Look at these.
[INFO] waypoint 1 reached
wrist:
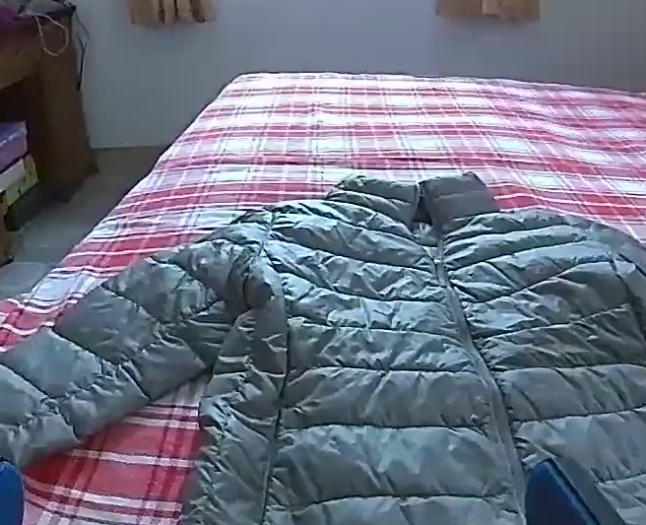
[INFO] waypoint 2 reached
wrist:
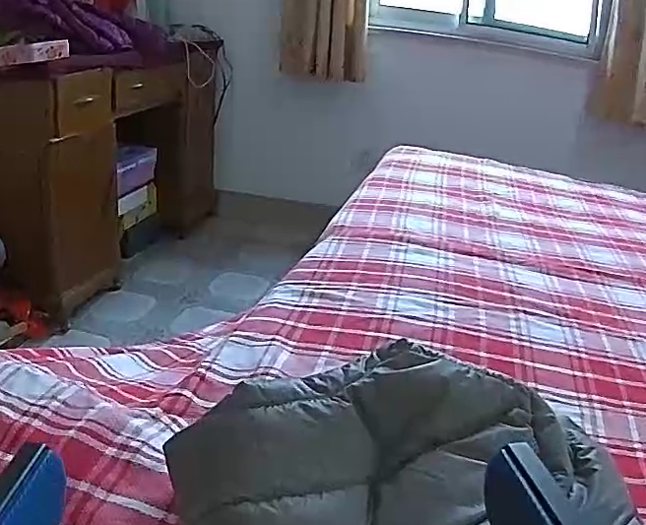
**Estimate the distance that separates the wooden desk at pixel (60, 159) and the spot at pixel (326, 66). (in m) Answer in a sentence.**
Going straight from the wooden desk at pixel (60, 159) to the spot at pixel (326, 66) covers 1.14 m.

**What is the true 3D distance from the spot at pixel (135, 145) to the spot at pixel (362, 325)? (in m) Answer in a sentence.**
Measured in 3D, the distance from the spot at pixel (135, 145) to the spot at pixel (362, 325) is 1.72 m.

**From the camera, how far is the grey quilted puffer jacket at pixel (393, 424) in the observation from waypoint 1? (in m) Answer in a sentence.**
Along the camera's viewing axis, the grey quilted puffer jacket at pixel (393, 424) in the observation from waypoint 1 is 0.42 m out.

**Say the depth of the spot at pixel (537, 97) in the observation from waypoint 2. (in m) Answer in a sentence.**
The camera sees the spot at pixel (537, 97) in the observation from waypoint 2 at a depth of 2.20 m.

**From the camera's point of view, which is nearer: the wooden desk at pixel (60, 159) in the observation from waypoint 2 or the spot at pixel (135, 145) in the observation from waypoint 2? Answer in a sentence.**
In the comparison between the wooden desk at pixel (60, 159) in the observation from waypoint 2 and the spot at pixel (135, 145) in the observation from waypoint 2, the closer to the camera is the wooden desk at pixel (60, 159) in the observation from waypoint 2.

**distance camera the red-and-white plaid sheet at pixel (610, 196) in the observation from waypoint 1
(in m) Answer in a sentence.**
In camera coordinates, the red-and-white plaid sheet at pixel (610, 196) in the observation from waypoint 1 has a depth of 0.90 m.

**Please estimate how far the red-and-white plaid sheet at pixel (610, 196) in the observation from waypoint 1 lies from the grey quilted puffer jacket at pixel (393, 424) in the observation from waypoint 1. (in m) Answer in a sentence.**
A string stretched from the red-and-white plaid sheet at pixel (610, 196) in the observation from waypoint 1 to the grey quilted puffer jacket at pixel (393, 424) in the observation from waypoint 1 would measure 0.68 m.

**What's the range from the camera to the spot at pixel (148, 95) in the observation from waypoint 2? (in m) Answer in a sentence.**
In camera coordinates, the spot at pixel (148, 95) in the observation from waypoint 2 has a depth of 1.91 m.

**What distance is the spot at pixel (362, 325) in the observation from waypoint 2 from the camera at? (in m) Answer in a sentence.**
The camera is separated from the spot at pixel (362, 325) in the observation from waypoint 2 by 0.67 m.

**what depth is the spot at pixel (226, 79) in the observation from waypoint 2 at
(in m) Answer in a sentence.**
The photo places the spot at pixel (226, 79) in the observation from waypoint 2 at a depth of 2.45 m.

